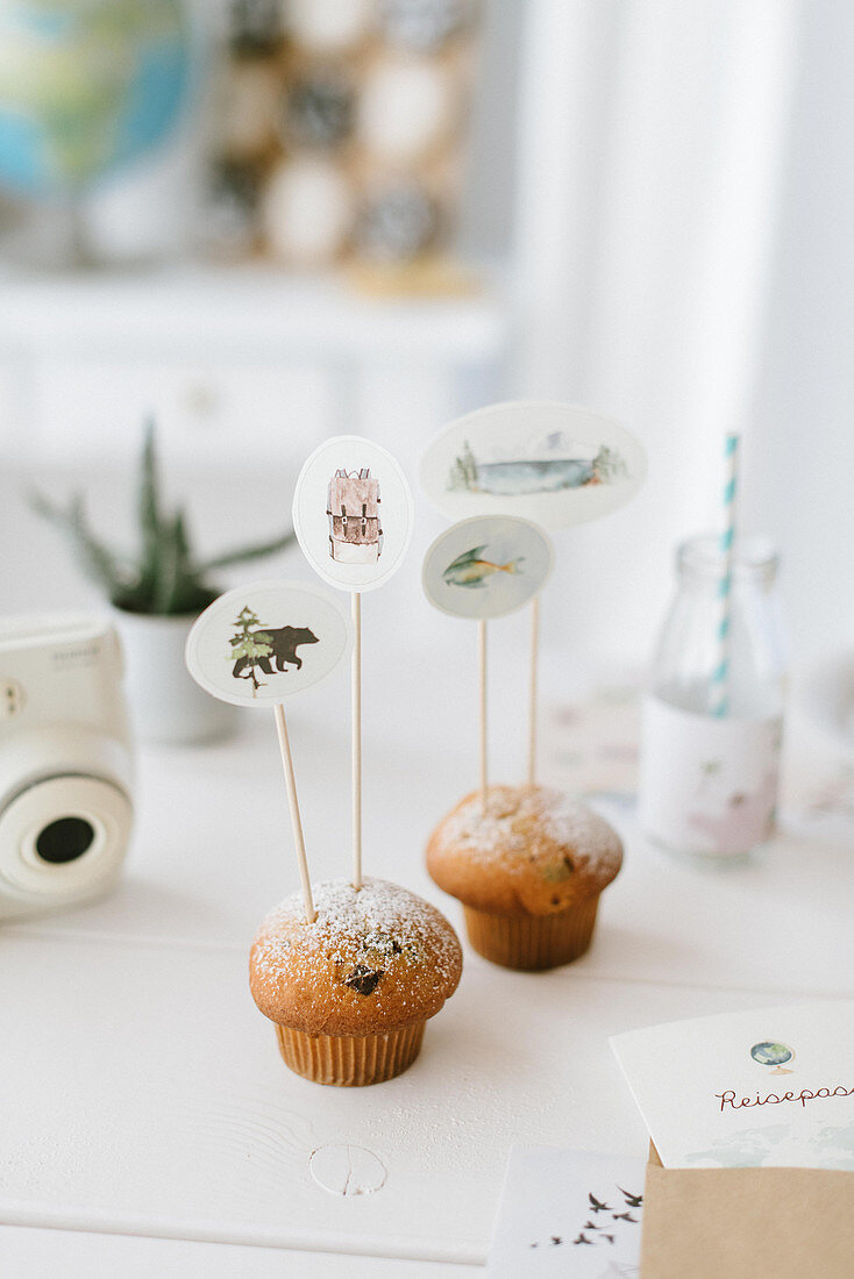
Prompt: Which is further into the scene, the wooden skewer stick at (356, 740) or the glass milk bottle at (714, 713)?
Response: the glass milk bottle

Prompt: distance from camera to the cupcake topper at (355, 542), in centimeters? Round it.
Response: 66 cm

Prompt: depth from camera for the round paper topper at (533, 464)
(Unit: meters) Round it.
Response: 0.73 m

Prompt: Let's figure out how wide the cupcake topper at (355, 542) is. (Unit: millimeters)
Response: 37 mm

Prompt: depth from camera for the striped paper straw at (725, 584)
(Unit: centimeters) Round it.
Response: 79 cm

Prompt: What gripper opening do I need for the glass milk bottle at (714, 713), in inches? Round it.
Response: 2 in

